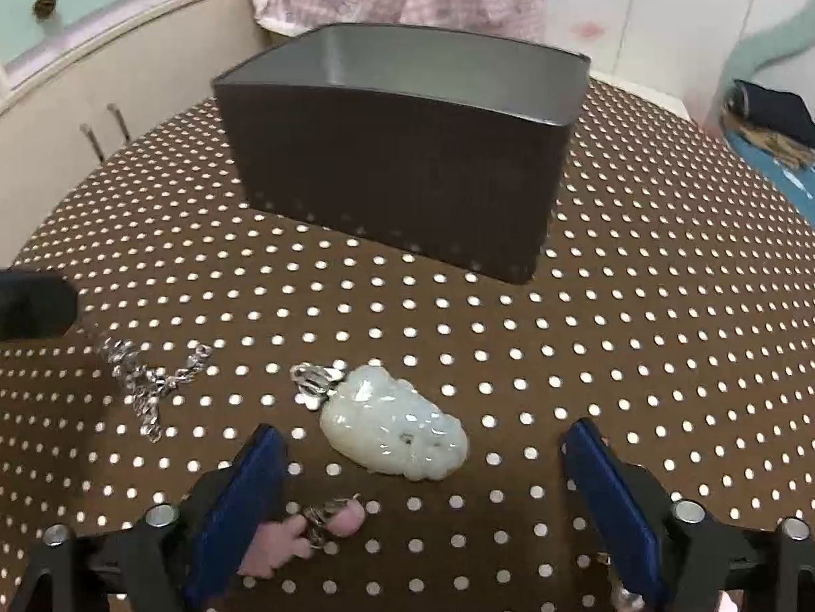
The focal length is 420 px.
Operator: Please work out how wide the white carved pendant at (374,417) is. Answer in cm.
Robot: 2.8 centimetres
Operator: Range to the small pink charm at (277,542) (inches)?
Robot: 4.1 inches
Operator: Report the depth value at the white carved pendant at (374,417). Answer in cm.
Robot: 12.1 centimetres
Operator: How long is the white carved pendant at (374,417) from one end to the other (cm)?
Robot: 4.5 centimetres
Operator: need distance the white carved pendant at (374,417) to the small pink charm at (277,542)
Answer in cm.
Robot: 4.8 centimetres
